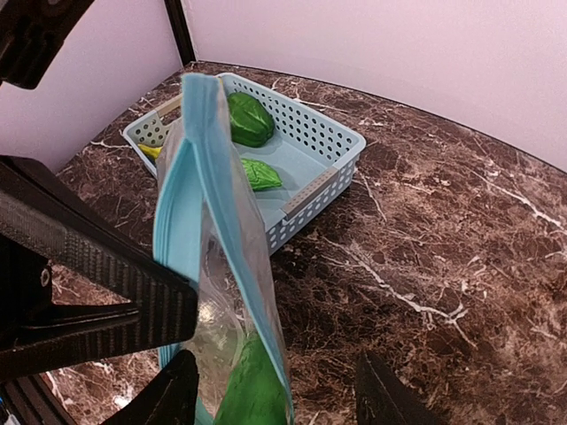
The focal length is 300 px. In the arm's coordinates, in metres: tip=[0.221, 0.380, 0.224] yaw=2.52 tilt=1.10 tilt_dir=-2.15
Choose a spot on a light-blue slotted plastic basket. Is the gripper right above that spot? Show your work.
Light-blue slotted plastic basket: at (314, 152)
Going straight down, the gripper lands at: (295, 396)
Offset right in the picture ≈ 0.038 m
Offset up in the picture ≈ 0.318 m
Picture right, in the arm's axes = (cos(yaw), sin(yaw)) = (cos(2.52), sin(2.52)) = (-0.813, 0.582)
Picture up, in the arm's axes = (-sin(yaw), cos(yaw)) = (-0.582, -0.813)
Move = offset right × picture right + offset up × picture up = 0.038 × (-0.813, 0.582) + 0.318 × (-0.582, -0.813) = (-0.216, -0.236) m
New position = tip + move = (0.221, 0.380) + (-0.216, -0.236) = (0.005, 0.144) m
Distance to move = √((-0.216)² + (-0.236)²) = 0.320 m
Lined up (within 0.02 m)? 0.320 ≥ 0.02, so no
